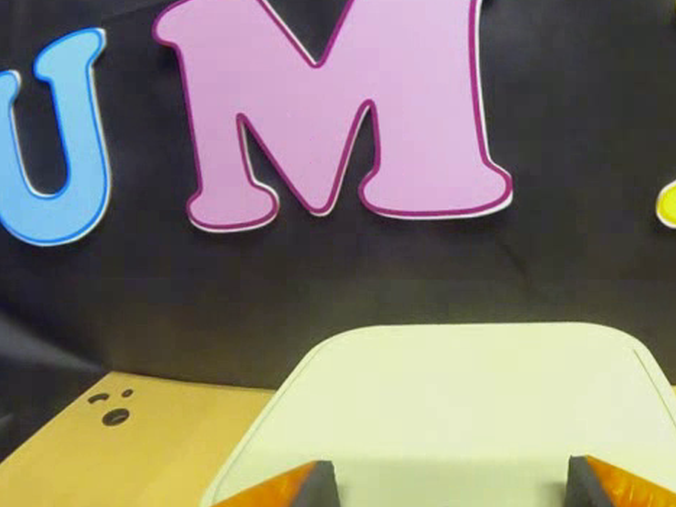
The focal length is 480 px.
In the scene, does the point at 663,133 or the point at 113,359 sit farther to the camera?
the point at 113,359

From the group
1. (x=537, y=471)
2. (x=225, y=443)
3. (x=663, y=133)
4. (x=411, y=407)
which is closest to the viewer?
(x=537, y=471)

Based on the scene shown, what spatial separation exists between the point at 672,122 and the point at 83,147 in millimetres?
652

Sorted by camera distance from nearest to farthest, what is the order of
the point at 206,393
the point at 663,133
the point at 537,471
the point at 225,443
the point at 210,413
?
the point at 537,471 < the point at 663,133 < the point at 225,443 < the point at 210,413 < the point at 206,393

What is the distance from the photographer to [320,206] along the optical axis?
478mm

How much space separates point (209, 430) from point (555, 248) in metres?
0.568

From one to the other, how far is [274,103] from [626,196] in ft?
1.173

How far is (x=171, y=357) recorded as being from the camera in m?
0.718

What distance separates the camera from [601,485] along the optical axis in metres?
0.108

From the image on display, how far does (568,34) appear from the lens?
0.331 metres

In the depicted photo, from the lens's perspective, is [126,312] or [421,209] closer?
[421,209]

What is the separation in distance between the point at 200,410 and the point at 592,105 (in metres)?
0.726

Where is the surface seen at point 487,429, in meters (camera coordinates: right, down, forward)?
(0.061, 0.086, 0.179)

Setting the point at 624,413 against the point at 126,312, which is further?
the point at 126,312

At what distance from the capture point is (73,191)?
542 millimetres

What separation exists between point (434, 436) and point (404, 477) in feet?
0.093

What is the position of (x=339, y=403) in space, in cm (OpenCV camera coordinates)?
(-0.2, 8.4, 22.1)

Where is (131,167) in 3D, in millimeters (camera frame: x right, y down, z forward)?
(-254, -118, 515)

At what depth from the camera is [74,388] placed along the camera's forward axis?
2.732 ft

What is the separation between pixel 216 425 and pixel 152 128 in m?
0.482

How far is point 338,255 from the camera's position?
0.505 m

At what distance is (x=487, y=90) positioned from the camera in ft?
1.241

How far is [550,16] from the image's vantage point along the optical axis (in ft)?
1.079
